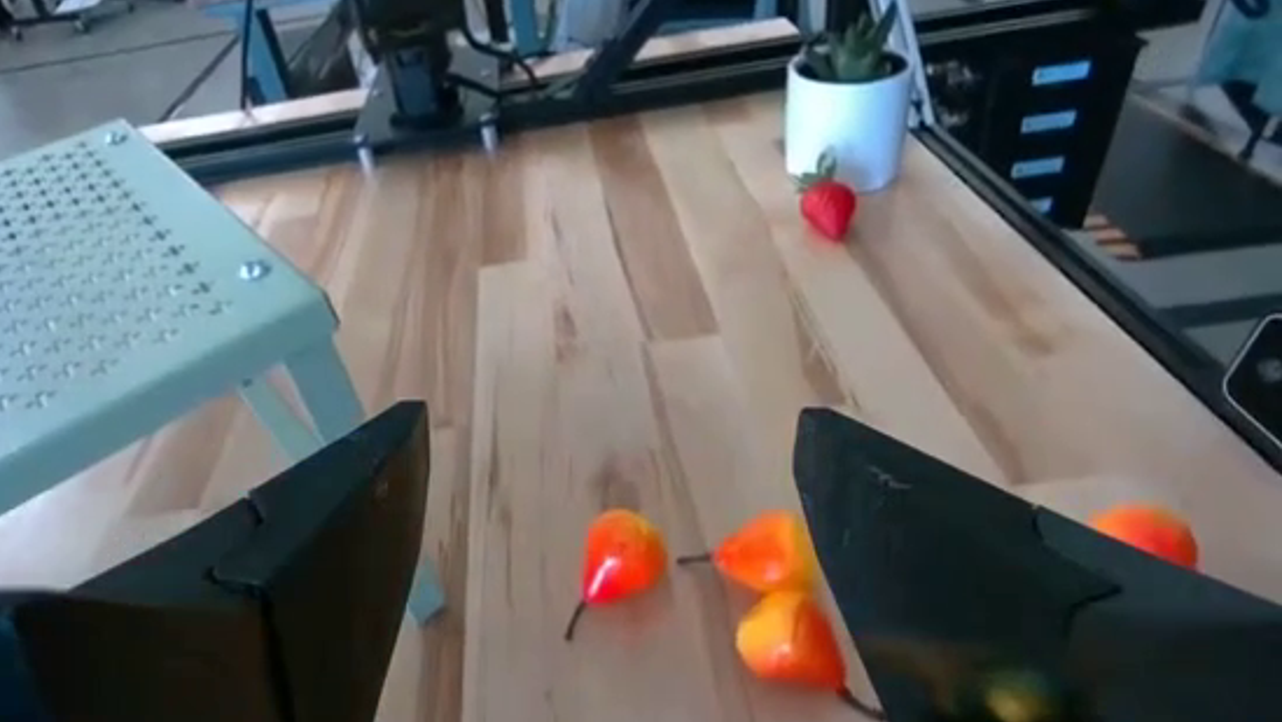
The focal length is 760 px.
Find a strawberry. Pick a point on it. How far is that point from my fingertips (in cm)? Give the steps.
Where the fingertips would meet: pixel (612, 451), depth ≈ 11.0 cm
Strawberry: pixel (830, 199), depth ≈ 44.5 cm
Forward = object depth - fingertip depth = 44.5 - 11.0 = 33.5 cm
Right of the fingertips ≈ 16.0 cm
Down from the fingertips ≈ -9.0 cm
Total distance = √(forward² + right² + down²) = √(33.5² + 16.0² + (-9.0)²) = 38.2 cm
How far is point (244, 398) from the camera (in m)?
0.415
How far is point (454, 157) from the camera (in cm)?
63.1
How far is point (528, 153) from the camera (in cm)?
61.6
